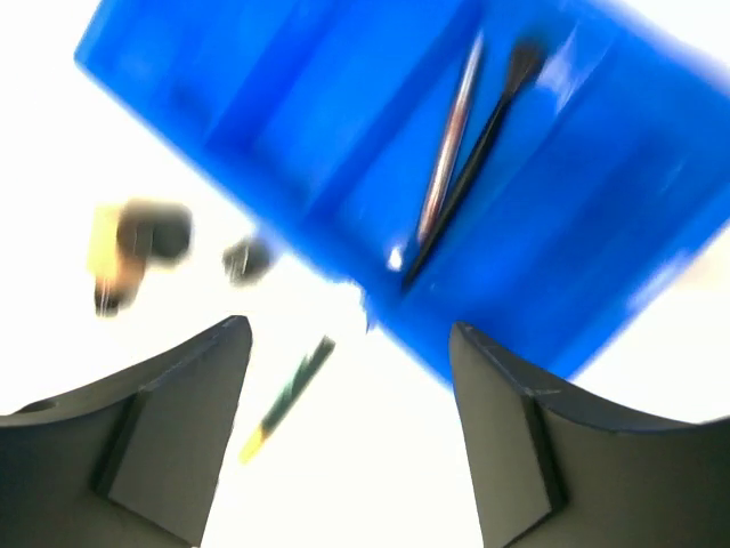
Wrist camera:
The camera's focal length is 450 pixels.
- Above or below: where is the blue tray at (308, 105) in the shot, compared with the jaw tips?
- The blue tray at (308, 105) appears above the jaw tips in the shot.
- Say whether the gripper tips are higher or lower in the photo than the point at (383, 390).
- In the photo, the gripper tips appear higher than the point at (383, 390).
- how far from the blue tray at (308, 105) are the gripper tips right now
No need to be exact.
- The fingertips are 9 inches from the blue tray at (308, 105).
